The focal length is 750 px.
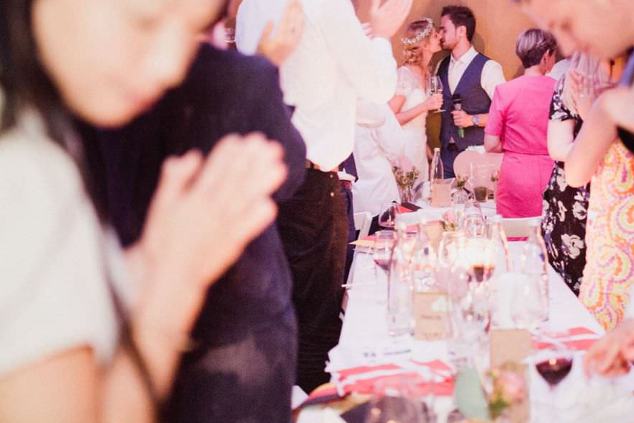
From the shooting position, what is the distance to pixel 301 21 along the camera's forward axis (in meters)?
2.16

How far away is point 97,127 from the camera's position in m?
1.30

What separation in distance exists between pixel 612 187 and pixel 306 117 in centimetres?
121

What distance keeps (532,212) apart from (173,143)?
8.35ft

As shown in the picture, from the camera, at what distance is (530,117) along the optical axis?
3.53 m

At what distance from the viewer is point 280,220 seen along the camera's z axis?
2966 millimetres

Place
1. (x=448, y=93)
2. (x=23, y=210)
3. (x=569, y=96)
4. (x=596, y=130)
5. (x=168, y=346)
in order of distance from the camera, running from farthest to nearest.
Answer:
(x=448, y=93) > (x=569, y=96) > (x=596, y=130) > (x=168, y=346) > (x=23, y=210)

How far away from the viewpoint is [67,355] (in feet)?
2.46

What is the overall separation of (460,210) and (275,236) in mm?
1425

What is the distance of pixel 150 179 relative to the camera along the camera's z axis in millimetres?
1430

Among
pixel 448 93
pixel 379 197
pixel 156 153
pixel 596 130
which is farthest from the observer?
pixel 448 93

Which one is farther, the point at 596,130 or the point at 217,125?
the point at 596,130

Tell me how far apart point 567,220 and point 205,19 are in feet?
8.08

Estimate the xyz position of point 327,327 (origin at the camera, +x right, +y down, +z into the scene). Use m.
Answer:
(0.04, 0.47, 3.09)

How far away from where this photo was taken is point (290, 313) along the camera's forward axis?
1652 mm

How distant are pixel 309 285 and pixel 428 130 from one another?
3.27 meters

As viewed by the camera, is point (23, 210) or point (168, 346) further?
point (168, 346)

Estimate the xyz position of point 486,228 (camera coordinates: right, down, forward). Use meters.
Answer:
(0.52, 0.05, 2.26)

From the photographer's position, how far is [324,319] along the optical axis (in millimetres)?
3088

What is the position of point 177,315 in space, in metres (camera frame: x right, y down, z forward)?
(-0.17, 0.13, 0.94)

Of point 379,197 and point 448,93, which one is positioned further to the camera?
point 448,93

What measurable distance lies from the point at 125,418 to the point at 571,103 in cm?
234

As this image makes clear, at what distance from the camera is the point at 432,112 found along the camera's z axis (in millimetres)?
5793
